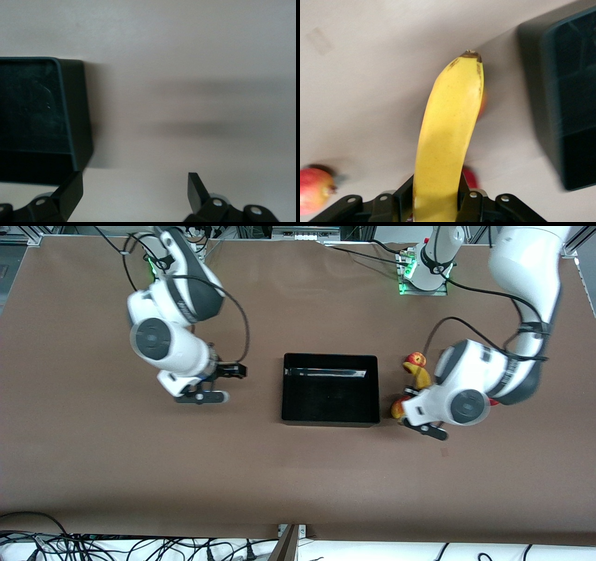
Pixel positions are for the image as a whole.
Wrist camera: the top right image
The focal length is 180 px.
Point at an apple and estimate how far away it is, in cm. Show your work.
Pixel: (314, 189)
Edge pixels: (318, 169), (318, 211)
Size in the image = 211 - 169 = 42 px
True size ≈ 7.2 cm
Depth = focal length * true size / size in the image = 180 * 7.2 / 42 = 30.9 cm
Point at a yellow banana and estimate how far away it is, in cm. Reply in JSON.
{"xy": [448, 138], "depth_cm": 11.1}
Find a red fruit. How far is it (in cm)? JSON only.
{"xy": [470, 176], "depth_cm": 34.6}
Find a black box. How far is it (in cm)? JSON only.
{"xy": [563, 106], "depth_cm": 30.8}
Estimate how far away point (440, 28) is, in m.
0.238
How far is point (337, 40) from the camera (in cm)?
23.7
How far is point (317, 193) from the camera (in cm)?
30.8
